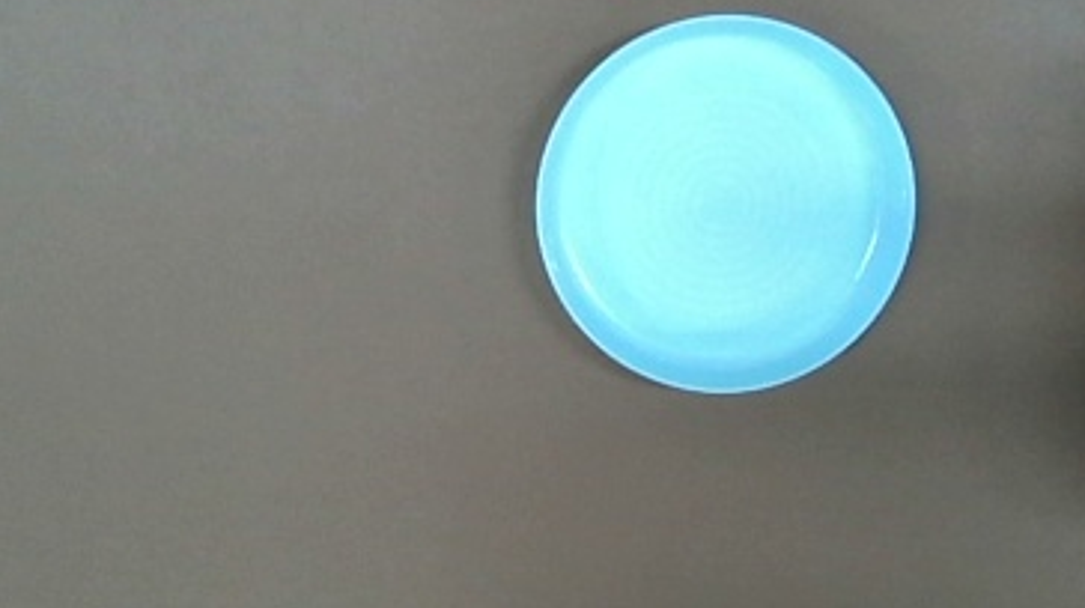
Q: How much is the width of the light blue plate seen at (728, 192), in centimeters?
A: About 18.6 centimeters across.
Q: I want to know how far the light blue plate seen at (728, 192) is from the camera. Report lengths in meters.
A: That's 0.580 meters.
